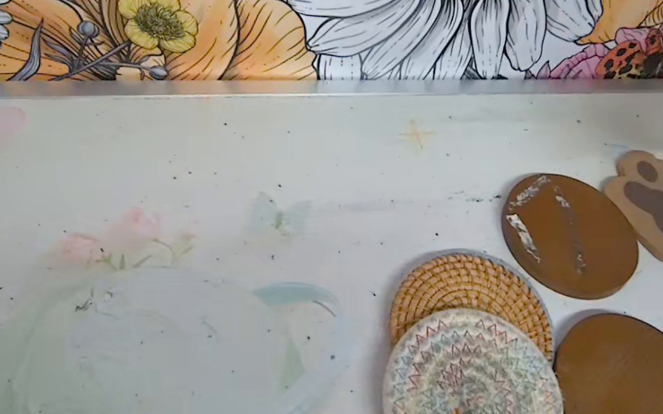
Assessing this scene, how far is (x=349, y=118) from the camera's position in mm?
490

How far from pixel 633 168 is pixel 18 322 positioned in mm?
485

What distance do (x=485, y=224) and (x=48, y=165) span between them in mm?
328

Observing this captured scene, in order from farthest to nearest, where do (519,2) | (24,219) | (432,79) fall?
(432,79) → (519,2) → (24,219)

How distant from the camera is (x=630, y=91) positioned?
576mm

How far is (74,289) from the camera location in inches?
14.52

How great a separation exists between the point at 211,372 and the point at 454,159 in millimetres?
254

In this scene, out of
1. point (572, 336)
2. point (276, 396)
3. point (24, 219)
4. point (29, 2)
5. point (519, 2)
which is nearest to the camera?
point (276, 396)

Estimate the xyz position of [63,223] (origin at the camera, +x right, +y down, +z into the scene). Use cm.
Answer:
(-17.5, 0.8, 40.0)

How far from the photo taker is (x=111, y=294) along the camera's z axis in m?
0.368

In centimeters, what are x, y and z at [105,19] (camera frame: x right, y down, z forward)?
(-18.3, -14.7, 47.6)

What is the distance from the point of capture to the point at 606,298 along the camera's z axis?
0.395 m

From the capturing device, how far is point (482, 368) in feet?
1.102

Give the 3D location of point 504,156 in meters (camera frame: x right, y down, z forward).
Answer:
(0.158, -0.044, 0.480)

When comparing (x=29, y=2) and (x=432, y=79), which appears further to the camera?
(x=432, y=79)

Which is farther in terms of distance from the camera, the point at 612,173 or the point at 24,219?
the point at 612,173

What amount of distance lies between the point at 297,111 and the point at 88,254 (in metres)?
0.196

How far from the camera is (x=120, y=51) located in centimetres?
50.0

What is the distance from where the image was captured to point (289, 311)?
371mm

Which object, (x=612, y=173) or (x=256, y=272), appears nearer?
(x=256, y=272)

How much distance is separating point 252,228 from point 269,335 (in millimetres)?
81

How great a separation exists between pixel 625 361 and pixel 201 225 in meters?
0.304

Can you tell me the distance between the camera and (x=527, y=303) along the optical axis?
370 millimetres
